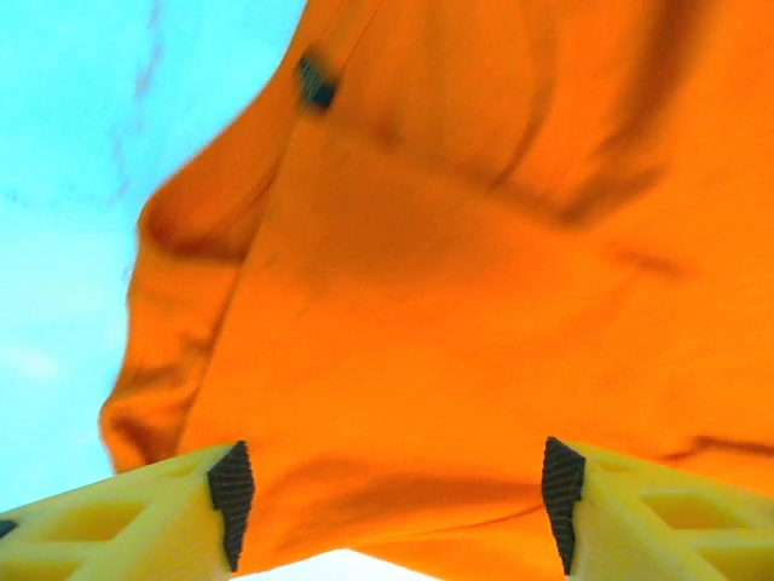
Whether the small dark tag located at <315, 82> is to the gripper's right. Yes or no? No.
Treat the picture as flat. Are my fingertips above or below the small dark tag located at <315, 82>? The fingertips appear below the small dark tag located at <315, 82> in the picture.
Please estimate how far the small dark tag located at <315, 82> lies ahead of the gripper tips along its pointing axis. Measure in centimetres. The small dark tag located at <315, 82>: 11cm.
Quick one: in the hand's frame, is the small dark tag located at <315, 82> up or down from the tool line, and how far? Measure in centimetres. Move the gripper 7cm up.
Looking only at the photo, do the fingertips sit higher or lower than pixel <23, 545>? The fingertips are higher in the photo.
